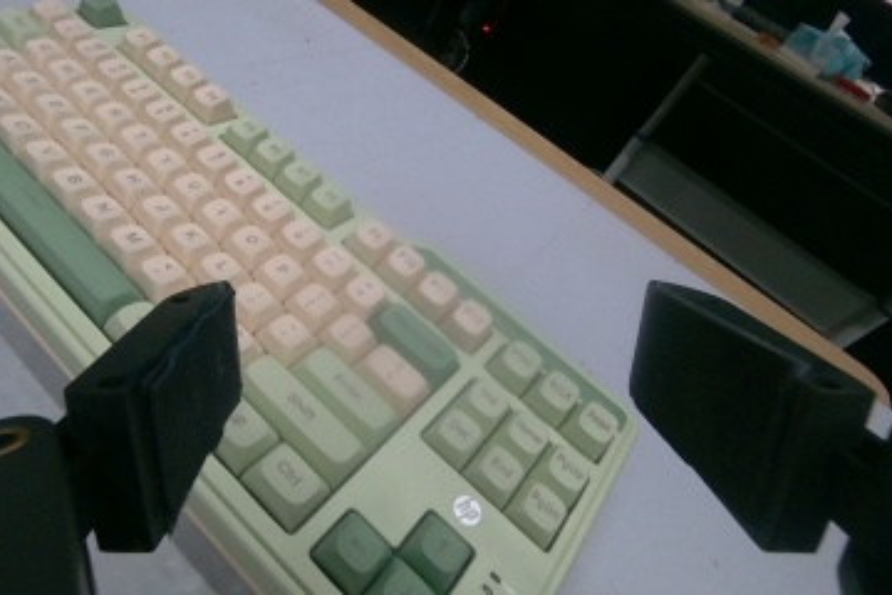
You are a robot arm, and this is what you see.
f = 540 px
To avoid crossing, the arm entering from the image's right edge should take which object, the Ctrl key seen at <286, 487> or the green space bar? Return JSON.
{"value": "the Ctrl key"}
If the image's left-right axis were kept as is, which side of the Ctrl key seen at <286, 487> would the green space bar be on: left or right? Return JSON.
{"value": "left"}
